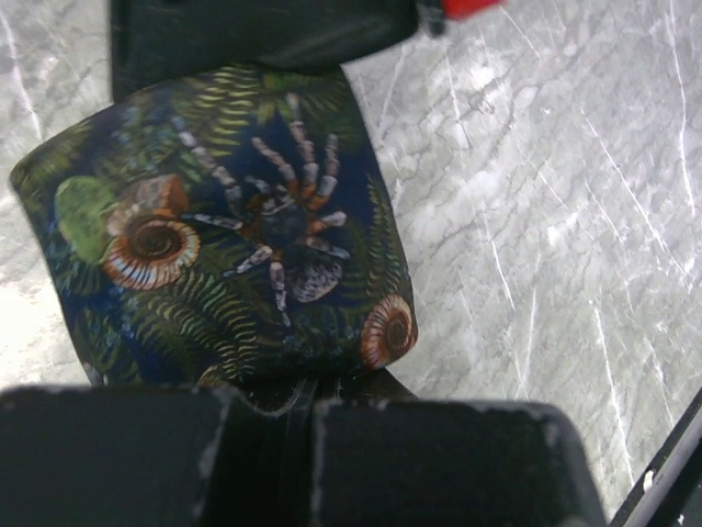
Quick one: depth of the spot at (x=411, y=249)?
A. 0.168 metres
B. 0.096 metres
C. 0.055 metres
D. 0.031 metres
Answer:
A
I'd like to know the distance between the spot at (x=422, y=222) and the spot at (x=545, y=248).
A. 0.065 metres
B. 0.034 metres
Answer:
A
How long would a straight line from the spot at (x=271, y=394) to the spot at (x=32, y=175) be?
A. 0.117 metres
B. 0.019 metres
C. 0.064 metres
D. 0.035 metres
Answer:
C
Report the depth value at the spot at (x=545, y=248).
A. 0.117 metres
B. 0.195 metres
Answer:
B
